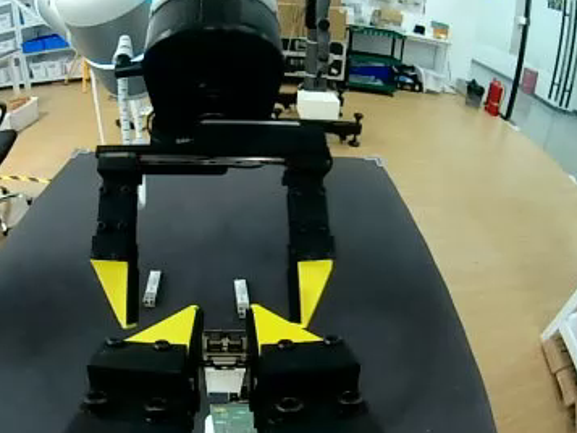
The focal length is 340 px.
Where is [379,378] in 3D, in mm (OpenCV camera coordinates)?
(103, 177, 335)

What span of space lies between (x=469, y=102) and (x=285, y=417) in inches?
182.32

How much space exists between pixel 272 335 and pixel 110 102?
132.32 inches

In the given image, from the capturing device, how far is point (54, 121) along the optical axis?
253.2 centimetres

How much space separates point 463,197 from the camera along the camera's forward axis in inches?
79.54

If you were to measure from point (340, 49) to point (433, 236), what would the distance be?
7.177ft

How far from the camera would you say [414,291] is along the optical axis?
438mm

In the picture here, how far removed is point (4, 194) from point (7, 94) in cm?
277.5

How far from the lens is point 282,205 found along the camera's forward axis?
0.566 meters

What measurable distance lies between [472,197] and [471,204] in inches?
3.87

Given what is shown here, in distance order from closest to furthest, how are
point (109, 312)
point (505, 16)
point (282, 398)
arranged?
point (282, 398), point (109, 312), point (505, 16)

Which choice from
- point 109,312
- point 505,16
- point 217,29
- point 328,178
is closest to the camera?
point 217,29

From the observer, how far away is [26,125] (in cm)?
246.9

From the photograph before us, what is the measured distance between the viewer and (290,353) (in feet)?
0.271

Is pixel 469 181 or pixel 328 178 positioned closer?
pixel 328 178

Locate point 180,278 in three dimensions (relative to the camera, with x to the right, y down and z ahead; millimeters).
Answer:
(-137, 82, 421)

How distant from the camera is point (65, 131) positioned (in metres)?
2.384

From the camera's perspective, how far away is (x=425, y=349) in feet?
1.195

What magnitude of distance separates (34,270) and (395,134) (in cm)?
270.7

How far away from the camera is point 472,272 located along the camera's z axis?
1502 mm

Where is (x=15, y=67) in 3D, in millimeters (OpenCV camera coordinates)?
(-3208, -1753, 2801)

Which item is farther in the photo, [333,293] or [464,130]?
[464,130]
